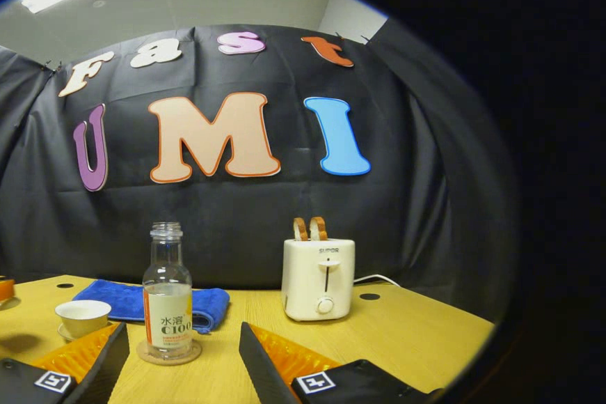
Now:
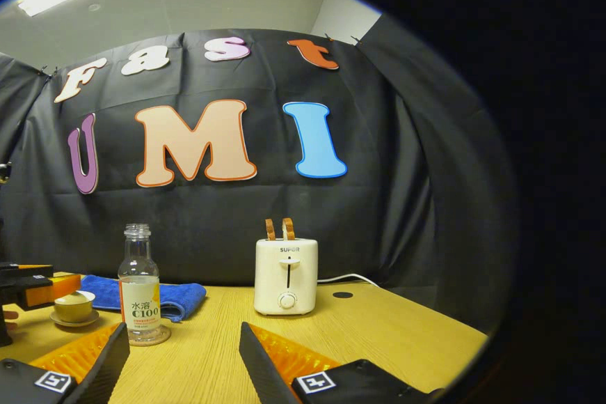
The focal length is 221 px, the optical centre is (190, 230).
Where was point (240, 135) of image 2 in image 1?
[262, 129]
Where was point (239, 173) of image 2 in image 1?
[262, 168]
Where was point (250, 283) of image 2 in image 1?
[274, 286]
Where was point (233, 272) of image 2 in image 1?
[255, 274]
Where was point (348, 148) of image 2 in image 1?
[370, 145]
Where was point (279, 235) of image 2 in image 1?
[308, 234]
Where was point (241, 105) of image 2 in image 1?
[262, 98]
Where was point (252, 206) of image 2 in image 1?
[275, 204]
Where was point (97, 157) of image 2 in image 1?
[106, 152]
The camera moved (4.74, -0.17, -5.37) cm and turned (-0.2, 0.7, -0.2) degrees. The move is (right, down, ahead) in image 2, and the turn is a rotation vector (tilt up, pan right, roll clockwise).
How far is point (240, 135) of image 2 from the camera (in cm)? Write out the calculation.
Match in image 1: (262, 129)
Lens distortion: too large to triangulate
Depth by eye ~ 60.4 cm
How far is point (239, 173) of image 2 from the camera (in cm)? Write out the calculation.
Match in image 1: (262, 168)
Lens distortion: too large to triangulate
Depth by eye ~ 61.2 cm
